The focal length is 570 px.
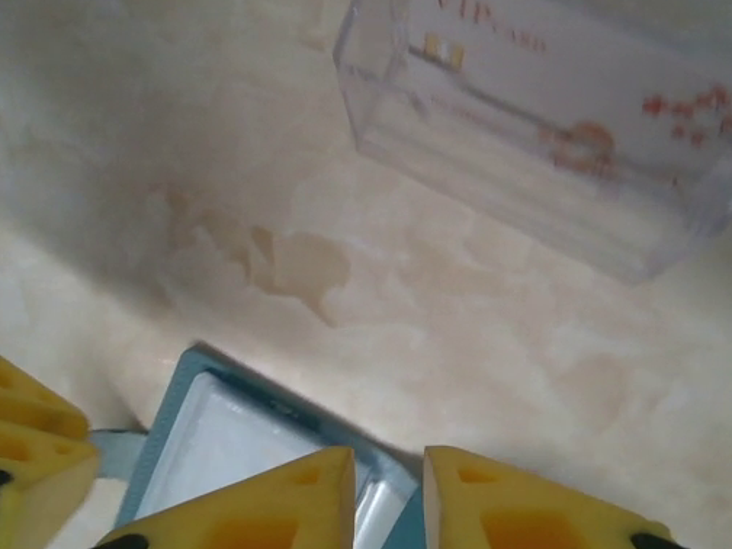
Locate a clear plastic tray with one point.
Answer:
(532, 193)

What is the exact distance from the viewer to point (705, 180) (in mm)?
162

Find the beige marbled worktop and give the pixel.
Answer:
(140, 119)

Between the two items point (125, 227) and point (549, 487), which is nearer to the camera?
point (549, 487)

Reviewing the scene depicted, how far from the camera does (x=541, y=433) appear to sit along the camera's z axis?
18.3cm

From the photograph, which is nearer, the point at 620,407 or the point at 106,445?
the point at 620,407

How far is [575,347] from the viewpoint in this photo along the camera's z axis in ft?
0.584

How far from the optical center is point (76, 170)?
22.4 cm

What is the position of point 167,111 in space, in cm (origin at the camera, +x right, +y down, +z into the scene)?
(-7.3, -6.0, 21.1)

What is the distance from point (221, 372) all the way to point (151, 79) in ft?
0.365

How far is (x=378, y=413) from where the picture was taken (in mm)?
198

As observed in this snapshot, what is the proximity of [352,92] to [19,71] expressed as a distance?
0.457ft

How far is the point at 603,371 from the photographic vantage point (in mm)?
177

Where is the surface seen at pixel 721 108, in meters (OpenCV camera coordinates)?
(0.080, -0.037, 0.123)

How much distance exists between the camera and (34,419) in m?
0.154

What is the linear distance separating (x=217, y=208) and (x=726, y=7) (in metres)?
0.175

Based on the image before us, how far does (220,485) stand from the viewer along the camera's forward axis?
202mm

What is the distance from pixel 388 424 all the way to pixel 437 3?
0.133 m

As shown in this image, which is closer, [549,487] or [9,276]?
[549,487]
